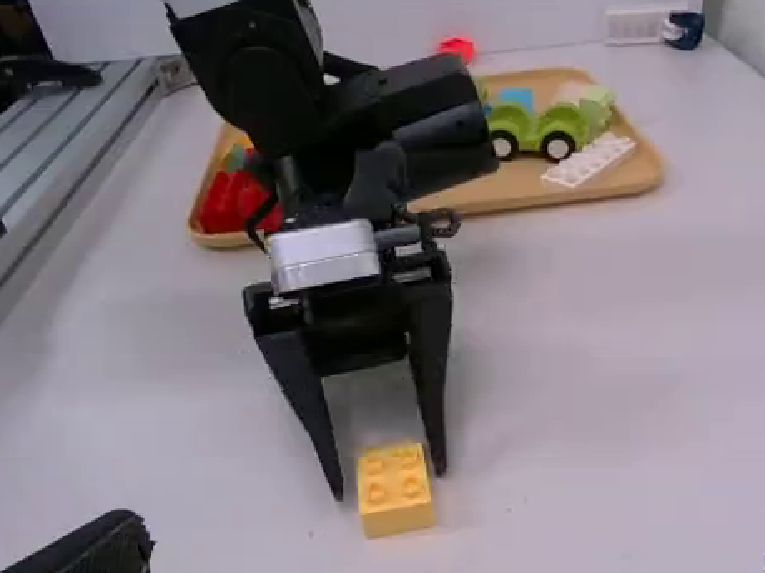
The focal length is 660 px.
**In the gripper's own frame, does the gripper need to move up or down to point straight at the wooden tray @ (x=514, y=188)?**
down

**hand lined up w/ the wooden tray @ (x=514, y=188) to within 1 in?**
no

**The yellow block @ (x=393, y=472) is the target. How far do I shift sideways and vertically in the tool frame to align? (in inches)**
left: 1.2 in, down: 4.9 in

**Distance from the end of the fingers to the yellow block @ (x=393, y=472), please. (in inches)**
~8.1 in

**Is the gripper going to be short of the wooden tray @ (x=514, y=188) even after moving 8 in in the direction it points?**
yes

